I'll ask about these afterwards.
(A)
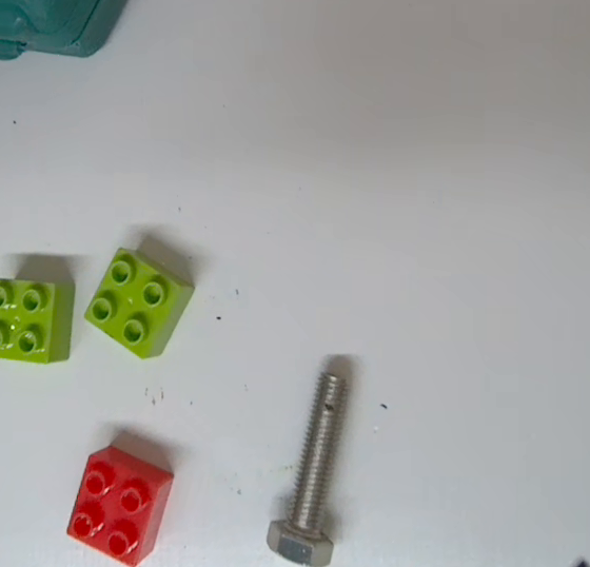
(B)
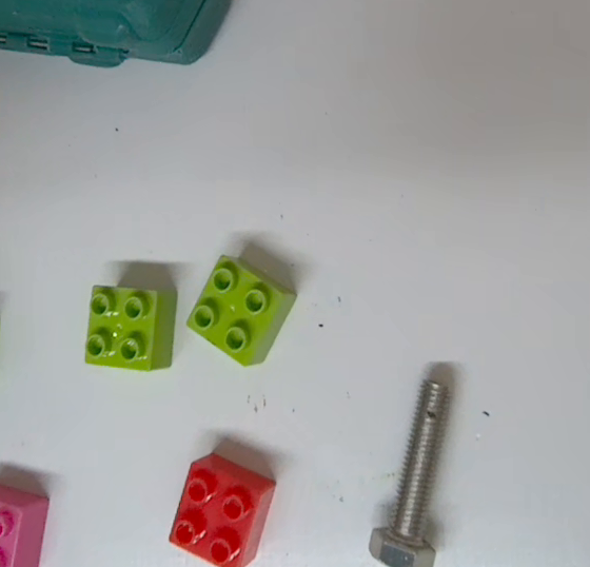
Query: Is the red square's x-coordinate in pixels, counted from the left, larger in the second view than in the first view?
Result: Yes.
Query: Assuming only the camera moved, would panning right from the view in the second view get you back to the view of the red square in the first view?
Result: Yes.
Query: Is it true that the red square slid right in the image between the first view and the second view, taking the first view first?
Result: Yes.
